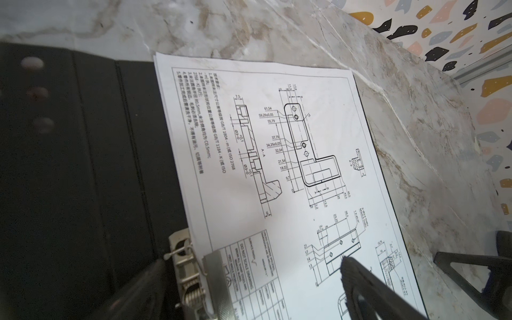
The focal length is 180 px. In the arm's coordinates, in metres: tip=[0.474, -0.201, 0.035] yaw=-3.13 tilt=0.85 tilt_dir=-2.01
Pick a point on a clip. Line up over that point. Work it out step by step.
Clip: at (191, 266)
Going straight down, the gripper lands at: (235, 263)
Error right in the picture ≈ -0.027 m
Error up in the picture ≈ 0.001 m
Picture right, in the arm's axes = (cos(yaw), sin(yaw)) = (cos(-3.13), sin(-3.13)) = (-1.000, -0.012)
Picture up, in the arm's axes = (-sin(yaw), cos(yaw)) = (0.012, -1.000)
Move = error right × picture right + error up × picture up = -0.027 × (-1.000, -0.012) + 0.001 × (0.012, -1.000) = (0.027, -0.001) m
Target = tip + move = (0.474, -0.201) + (0.027, -0.001) = (0.501, -0.202) m
Distance to move = √(0.027² + (-0.001)²) = 0.027 m
Lined up before moving (within 0.02 m)? 0.027 ≥ 0.02, so no
